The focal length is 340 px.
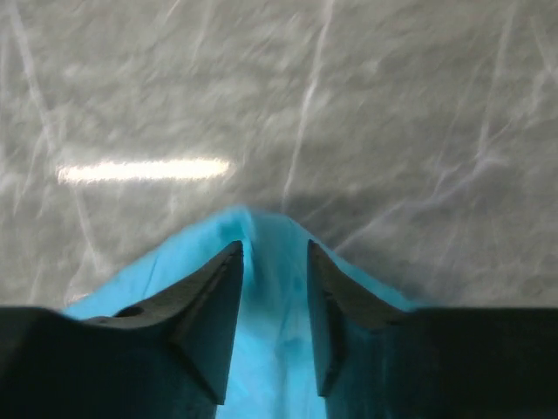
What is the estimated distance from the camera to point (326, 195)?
0.746 feet

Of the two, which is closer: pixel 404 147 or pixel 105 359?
pixel 105 359

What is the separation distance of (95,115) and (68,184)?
1.99 inches

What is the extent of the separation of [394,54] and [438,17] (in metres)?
0.035

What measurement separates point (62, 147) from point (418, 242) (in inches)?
9.74

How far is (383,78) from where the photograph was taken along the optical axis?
21.7 cm

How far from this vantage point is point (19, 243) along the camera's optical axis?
0.779ft

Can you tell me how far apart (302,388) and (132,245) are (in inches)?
6.17

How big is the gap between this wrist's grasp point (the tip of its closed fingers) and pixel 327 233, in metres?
0.088

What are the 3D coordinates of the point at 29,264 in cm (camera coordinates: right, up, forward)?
(-18.1, -4.0, 23.9)

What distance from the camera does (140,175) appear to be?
22.9 cm

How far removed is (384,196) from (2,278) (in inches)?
10.77

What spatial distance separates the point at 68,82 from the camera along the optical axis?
0.223 metres

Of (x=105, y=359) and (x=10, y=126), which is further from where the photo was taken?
(x=10, y=126)

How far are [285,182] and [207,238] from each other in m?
0.065

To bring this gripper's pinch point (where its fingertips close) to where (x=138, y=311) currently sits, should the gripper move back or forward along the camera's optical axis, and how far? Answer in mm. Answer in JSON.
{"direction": "back", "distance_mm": 73}

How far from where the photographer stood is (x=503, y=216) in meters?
0.226

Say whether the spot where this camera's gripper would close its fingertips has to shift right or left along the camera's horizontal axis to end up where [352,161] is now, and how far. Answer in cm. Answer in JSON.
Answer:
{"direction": "right", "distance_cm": 4.9}

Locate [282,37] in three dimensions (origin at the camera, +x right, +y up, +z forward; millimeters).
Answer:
(-2, 108, 216)

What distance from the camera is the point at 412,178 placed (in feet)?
0.736

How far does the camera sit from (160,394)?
64 mm

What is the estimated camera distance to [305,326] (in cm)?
23.7

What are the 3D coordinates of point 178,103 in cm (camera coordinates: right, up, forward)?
(-7.0, 6.8, 22.3)

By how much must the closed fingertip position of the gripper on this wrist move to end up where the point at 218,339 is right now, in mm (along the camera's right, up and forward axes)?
(-15, -21, -46)
